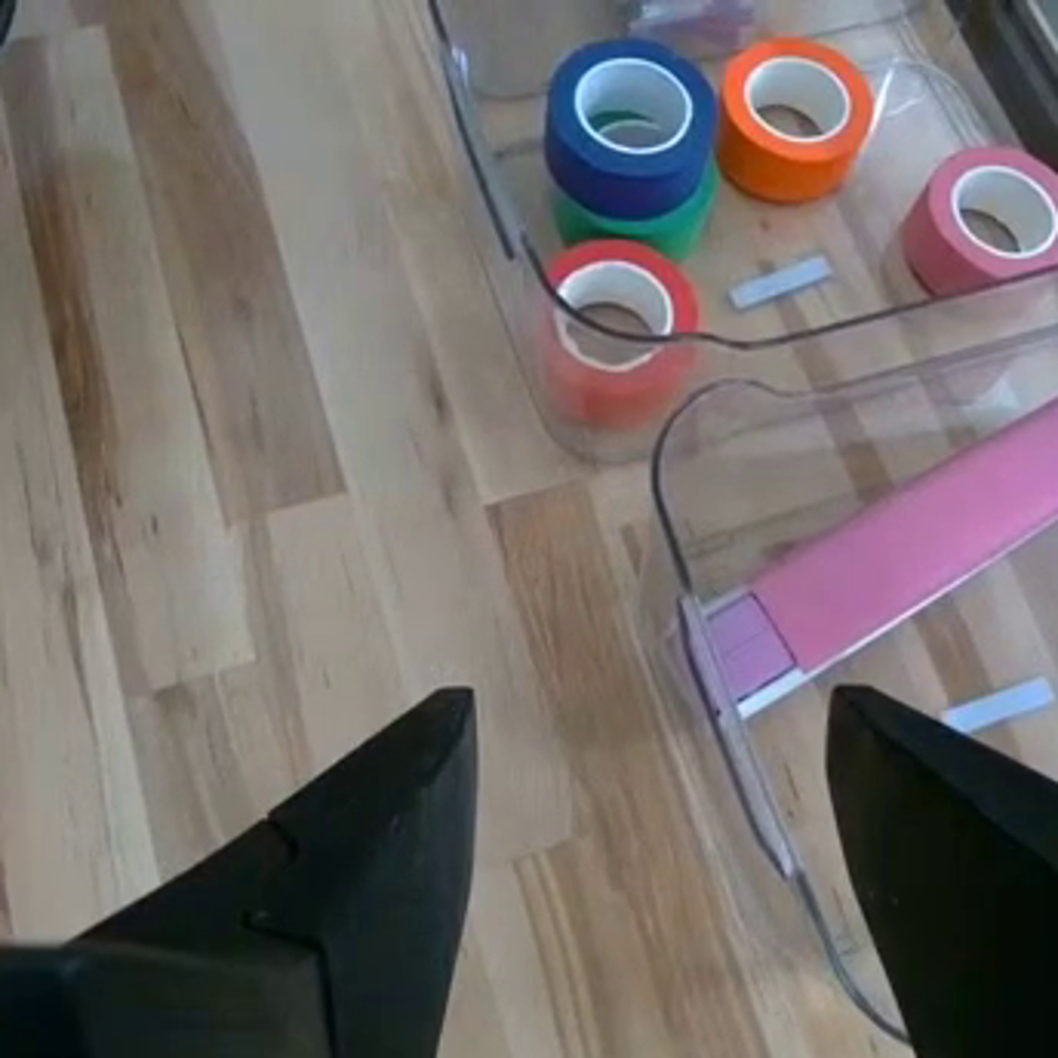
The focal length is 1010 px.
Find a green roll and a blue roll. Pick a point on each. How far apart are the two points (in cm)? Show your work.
Green roll: pixel (665, 232), depth ≈ 37.4 cm
Blue roll: pixel (625, 78), depth ≈ 36.2 cm
Gap across the image ≈ 5.4 cm
Depth gap = 37.4 - 36.2 = 1.2 cm
Total distance = √(gap across the image² + depth gap²) = √(5.4² + 1.2²) = 5.5 cm
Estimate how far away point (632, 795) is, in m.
0.331
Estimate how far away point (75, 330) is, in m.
0.365
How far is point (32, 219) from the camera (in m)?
0.378
